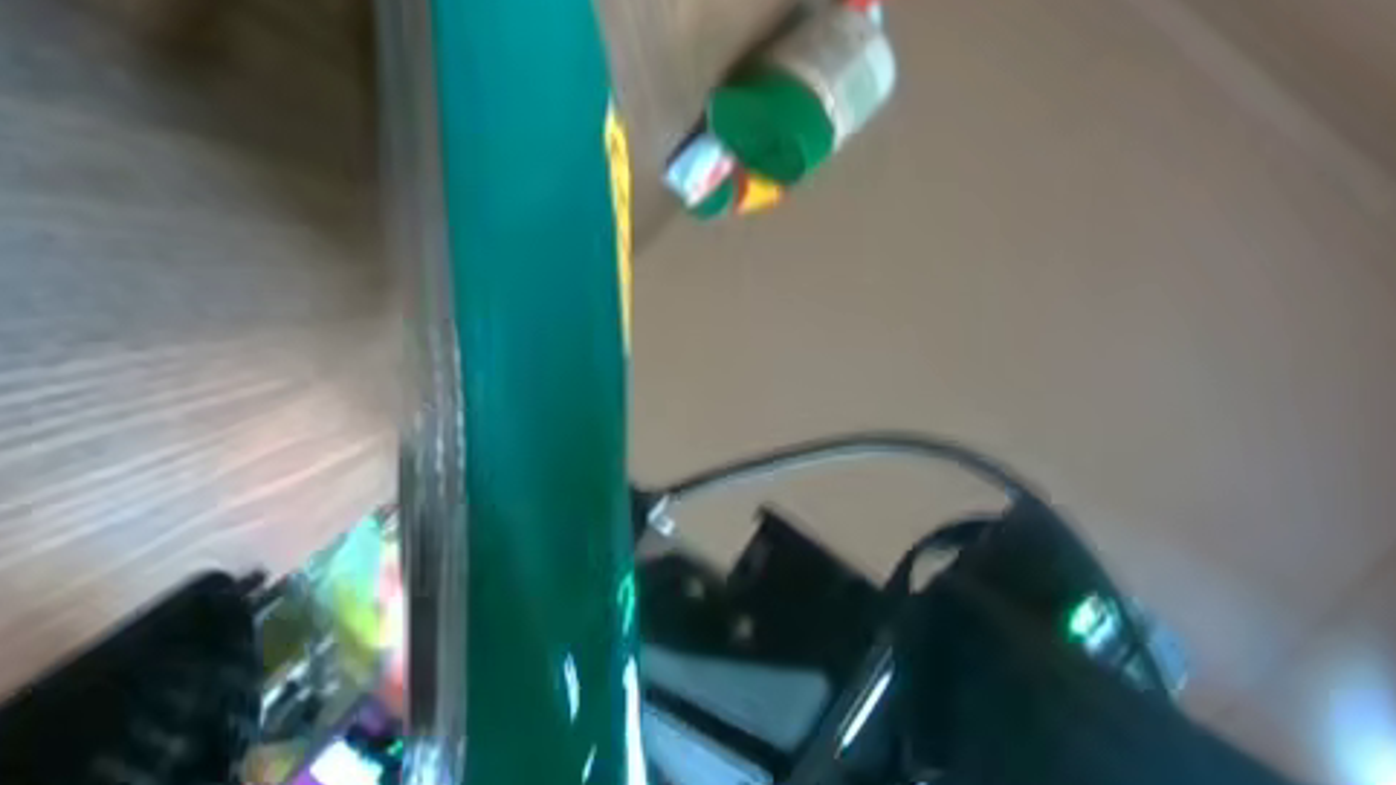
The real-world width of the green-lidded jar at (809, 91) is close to 0.06 metres.
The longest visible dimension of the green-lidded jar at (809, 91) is 0.10 metres.
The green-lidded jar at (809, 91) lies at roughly 0.46 metres from the camera.
